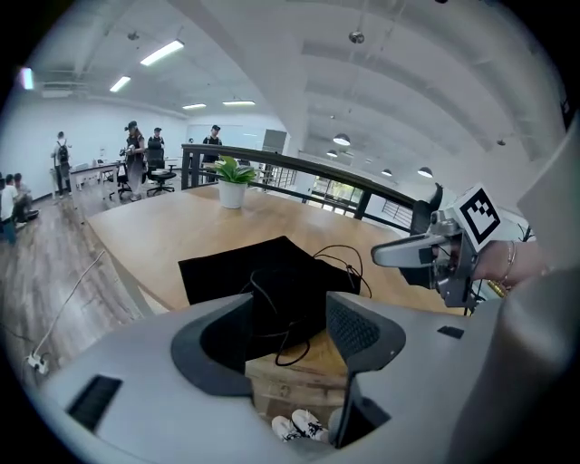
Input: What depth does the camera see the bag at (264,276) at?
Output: 0.219 m.
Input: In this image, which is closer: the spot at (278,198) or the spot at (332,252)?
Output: The spot at (332,252).
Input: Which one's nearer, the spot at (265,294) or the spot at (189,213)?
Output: The spot at (265,294).
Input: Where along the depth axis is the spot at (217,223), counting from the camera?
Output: 0.362 m.
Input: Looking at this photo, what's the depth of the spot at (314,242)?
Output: 0.401 m.
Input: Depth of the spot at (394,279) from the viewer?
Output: 0.311 m.
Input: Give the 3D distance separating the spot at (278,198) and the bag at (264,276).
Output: 0.634 m.
